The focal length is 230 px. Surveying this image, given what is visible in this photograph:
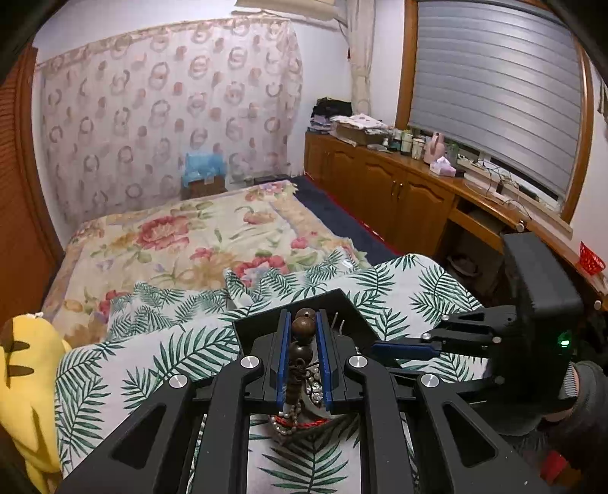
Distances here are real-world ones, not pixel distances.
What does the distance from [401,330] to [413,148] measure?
158.7cm

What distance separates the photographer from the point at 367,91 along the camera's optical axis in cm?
161.9

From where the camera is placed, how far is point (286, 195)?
4.176ft

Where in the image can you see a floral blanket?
(197,235)

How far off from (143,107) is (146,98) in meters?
0.071

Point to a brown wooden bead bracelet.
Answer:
(303,330)

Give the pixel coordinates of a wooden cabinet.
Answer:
(399, 197)

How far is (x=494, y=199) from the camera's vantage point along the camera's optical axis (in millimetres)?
989

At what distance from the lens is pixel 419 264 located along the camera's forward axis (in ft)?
1.312

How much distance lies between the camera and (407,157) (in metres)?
1.458

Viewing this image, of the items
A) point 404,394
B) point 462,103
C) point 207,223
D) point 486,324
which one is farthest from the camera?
point 462,103

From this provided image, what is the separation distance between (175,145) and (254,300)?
1.642 m

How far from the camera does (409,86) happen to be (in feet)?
4.448

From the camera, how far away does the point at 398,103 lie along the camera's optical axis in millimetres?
1474

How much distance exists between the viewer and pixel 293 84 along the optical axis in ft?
5.332

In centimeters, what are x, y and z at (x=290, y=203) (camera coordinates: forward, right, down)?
(120.2, -6.9, -29.0)

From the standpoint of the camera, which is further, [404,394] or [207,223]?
[207,223]

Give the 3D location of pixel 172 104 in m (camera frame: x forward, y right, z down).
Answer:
(1.285, -1.003, -1.180)

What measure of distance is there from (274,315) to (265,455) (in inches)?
5.77

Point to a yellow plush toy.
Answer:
(26, 380)

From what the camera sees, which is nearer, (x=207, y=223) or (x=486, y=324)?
(x=486, y=324)
